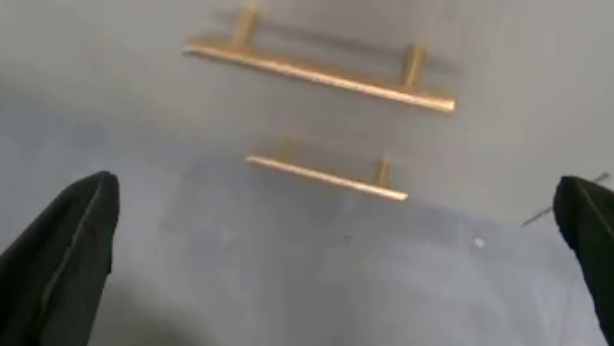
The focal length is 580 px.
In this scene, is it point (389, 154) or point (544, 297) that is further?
point (544, 297)

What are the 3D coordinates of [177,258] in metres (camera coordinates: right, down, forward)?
(-0.160, 0.106, 0.704)

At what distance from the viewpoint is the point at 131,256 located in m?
0.709

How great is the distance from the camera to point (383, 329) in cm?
66.5

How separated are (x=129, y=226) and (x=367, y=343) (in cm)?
32.8

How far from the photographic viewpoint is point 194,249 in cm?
70.6

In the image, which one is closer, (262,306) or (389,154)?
(389,154)

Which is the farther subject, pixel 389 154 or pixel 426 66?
pixel 389 154

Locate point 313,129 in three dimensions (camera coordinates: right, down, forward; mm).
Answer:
(4, -29, 402)

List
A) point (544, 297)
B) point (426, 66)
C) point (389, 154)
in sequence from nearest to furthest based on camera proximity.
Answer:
point (426, 66) → point (389, 154) → point (544, 297)

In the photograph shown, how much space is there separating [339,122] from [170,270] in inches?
16.05

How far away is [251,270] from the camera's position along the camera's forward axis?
694 mm

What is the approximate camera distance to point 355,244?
694mm

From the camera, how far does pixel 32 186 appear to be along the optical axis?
743 mm

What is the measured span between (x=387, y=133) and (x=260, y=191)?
37.5 centimetres

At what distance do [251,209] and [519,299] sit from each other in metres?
0.336

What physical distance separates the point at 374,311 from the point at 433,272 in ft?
0.272

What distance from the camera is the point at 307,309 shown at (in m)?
0.677

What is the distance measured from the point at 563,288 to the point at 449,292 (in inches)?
5.22

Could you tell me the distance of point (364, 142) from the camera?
39.5cm

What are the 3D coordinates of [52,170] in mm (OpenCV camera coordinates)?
(-333, -3, 747)

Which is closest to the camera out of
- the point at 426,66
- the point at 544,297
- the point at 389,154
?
the point at 426,66

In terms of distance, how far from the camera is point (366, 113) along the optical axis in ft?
1.143
